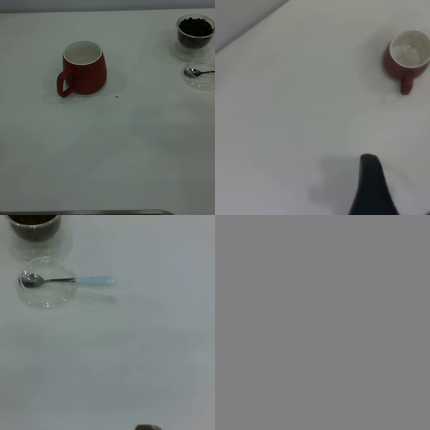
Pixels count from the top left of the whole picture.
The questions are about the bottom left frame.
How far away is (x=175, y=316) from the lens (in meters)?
0.565

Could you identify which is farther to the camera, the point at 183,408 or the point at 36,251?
the point at 36,251

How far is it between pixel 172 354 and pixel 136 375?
0.057 metres

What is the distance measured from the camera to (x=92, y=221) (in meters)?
0.662

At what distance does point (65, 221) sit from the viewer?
661 mm

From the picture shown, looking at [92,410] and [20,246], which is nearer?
[92,410]

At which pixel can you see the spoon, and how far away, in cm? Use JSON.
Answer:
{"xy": [71, 280], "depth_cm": 59.4}

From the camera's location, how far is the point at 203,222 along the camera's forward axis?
0.665 meters

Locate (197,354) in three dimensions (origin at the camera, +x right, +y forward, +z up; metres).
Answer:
(0.115, 0.533, -0.042)

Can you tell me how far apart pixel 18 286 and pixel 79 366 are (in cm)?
16.0

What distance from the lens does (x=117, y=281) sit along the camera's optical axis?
1.952ft

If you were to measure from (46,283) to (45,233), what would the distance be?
7.0 centimetres

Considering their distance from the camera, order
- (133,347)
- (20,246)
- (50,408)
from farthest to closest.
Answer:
(20,246) → (133,347) → (50,408)

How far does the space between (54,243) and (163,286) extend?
18.3 centimetres

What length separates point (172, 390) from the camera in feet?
1.656

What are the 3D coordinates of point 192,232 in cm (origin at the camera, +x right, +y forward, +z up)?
(13.1, 65.2, 13.9)

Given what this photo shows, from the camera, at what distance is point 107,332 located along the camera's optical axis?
54.7cm

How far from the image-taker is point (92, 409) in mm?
487
